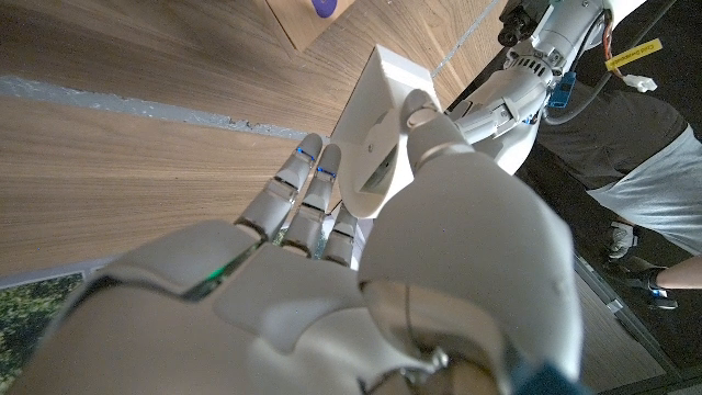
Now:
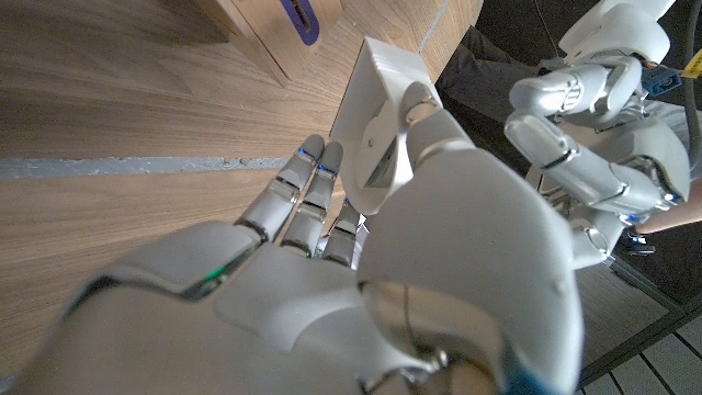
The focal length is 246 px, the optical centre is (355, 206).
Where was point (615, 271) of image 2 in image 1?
[619, 319]
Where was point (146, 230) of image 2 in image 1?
[145, 173]
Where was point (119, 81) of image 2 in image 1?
[125, 18]
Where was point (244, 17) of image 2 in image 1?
out of view
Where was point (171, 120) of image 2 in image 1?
[178, 68]
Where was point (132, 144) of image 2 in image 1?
[135, 85]
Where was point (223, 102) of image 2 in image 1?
[234, 60]
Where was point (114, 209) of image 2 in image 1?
[114, 145]
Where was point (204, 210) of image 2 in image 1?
[205, 164]
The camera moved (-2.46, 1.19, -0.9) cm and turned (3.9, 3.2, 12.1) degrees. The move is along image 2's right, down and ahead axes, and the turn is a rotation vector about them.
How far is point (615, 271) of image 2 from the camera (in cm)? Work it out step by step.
Match in image 1: (619, 319)
Lens distortion: small, but non-square pixels can throw off triangulation
Estimated depth: about 143.2 cm
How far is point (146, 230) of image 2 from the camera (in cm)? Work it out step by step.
Match in image 1: (145, 173)
Lens distortion: small
With the camera's turn undone = (145, 173) rotated by (-3.9, -3.2, -12.1) degrees = (120, 237)
Disparity in x = 120 - 146 = -26 px
Pixels from centre = 120 - 355 = -235 px
Depth = (focal length * move right - pixels from centre * move ahead) / disparity = (246 * (-2.46) - (-235) * (-0.9)) / (-26) = (-605.16 - 211.5) / (-26) = -816.66 / (-26) = 31.4 cm
